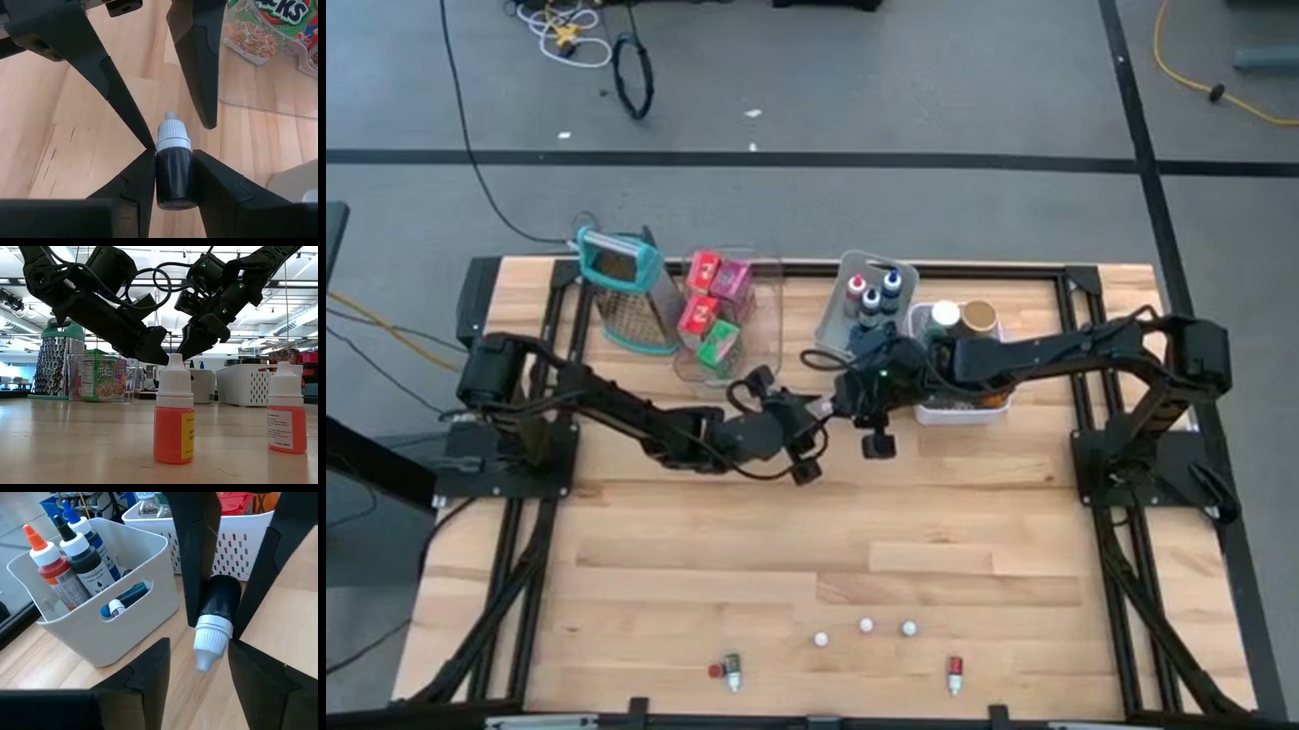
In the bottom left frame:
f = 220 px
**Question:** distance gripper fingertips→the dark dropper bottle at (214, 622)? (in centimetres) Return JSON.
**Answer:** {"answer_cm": 1.8}

